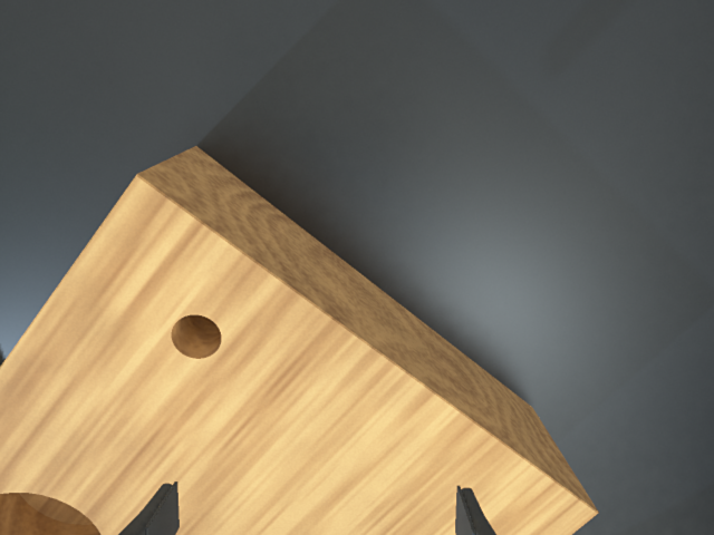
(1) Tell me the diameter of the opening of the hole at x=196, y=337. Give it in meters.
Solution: 0.016 m.
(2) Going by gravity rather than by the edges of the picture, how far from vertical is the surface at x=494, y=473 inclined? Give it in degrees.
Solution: 90°.
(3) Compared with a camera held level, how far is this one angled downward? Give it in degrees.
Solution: 70°.
